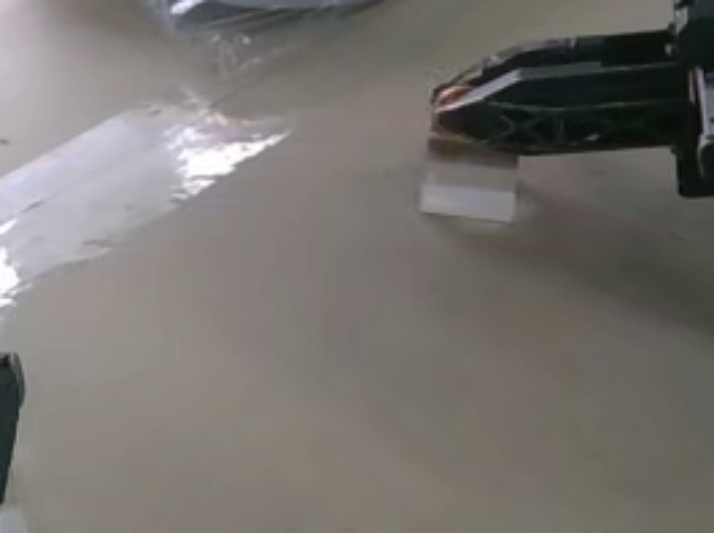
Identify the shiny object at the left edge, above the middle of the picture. It looks like a clear plastic bag or sheet lying flat on the surface.
Find the distance between pixel (x=22, y=103) and the camera. 36.1 centimeters
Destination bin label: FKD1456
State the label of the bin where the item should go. FKD1456
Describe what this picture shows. A dark robotic gripper at the upper right is at a small pale, see-through block over a plain beige-grey surface, with shiny clear plastic lying to the left.
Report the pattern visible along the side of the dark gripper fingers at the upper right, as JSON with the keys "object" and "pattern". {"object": "gripper fingers", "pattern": "criss-cross lattice"}
Using depth, how far is pixel (x=332, y=203) from the point near (x=453, y=95)? 5.0 centimeters
How much more remote from the camera is the point near (x=453, y=95) than pixel (x=599, y=434)? 8.3 centimeters
